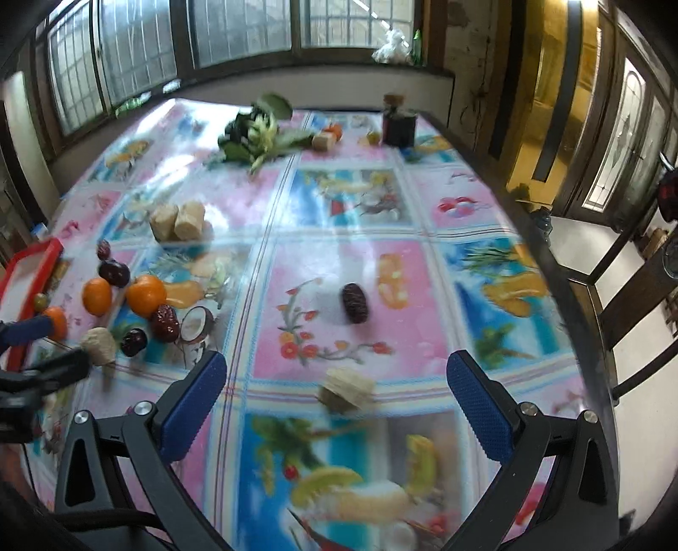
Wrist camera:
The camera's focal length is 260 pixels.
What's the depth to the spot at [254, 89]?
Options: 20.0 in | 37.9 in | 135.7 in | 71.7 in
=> 37.9 in
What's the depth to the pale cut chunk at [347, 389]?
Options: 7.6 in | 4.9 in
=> 4.9 in
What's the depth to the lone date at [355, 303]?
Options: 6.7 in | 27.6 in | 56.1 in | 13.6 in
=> 6.7 in
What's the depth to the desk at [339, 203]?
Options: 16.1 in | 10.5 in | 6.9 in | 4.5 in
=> 10.5 in
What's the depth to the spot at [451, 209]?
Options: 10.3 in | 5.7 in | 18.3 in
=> 10.3 in
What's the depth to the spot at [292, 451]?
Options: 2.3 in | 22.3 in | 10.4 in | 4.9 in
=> 4.9 in
